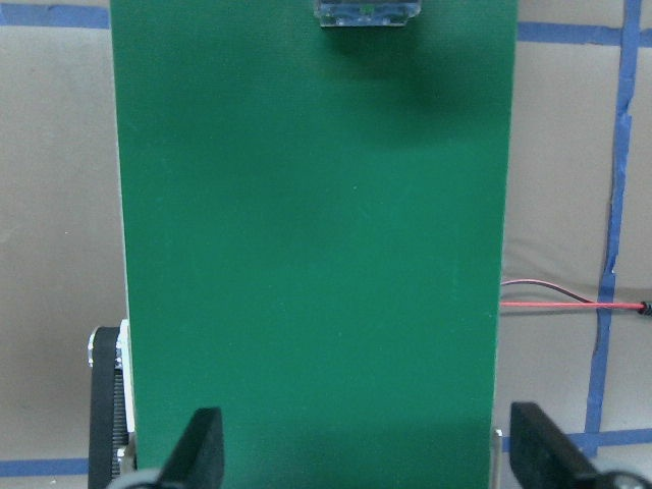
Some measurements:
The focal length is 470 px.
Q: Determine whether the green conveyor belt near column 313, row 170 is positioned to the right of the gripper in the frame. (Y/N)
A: N
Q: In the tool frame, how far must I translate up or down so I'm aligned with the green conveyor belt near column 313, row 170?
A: 8.3 cm up
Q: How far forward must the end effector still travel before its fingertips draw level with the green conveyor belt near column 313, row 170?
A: 3.0 cm
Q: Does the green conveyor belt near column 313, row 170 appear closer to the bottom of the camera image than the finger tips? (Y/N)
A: N
